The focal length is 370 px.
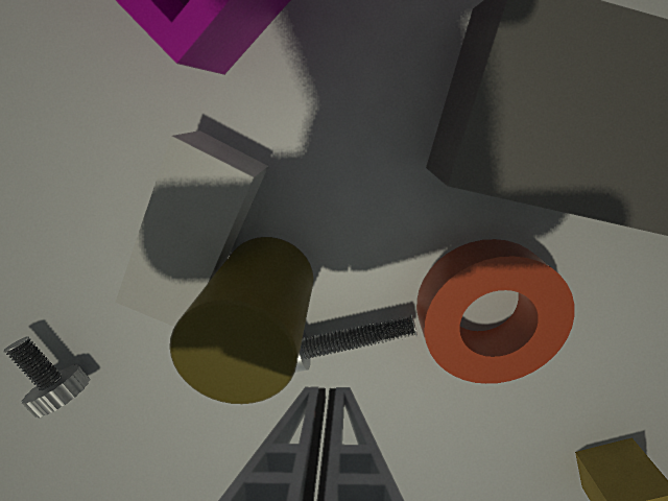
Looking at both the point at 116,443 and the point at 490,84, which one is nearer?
the point at 490,84

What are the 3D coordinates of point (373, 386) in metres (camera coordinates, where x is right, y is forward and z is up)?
(0.020, 0.185, -0.069)

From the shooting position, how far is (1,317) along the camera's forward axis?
0.178 m

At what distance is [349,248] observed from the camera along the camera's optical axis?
0.158 metres

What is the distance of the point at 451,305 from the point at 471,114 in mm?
74

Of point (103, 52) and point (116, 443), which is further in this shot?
point (116, 443)

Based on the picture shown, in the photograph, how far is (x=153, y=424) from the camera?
0.200 metres

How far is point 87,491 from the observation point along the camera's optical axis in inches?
8.72

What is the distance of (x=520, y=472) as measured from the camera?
204 mm

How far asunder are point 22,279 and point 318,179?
0.461 ft

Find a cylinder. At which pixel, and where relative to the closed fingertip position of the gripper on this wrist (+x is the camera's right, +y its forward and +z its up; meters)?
(246, 324), offset (-0.024, -0.002, 0.021)

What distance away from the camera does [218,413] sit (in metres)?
0.196

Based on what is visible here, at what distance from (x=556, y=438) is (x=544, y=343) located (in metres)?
0.085

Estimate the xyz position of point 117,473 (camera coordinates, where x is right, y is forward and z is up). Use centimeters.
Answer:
(-12.3, 21.5, -12.7)

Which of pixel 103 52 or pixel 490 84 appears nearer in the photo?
pixel 490 84

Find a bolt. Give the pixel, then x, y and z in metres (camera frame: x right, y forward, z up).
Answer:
(352, 339), at (0.008, 0.160, -0.039)

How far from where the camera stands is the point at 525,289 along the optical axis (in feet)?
0.461

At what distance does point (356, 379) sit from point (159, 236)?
0.372 ft

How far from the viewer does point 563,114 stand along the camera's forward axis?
0.102m

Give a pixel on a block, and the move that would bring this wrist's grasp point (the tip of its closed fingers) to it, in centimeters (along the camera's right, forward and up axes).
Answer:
(189, 224), offset (-4.9, 2.1, 5.2)
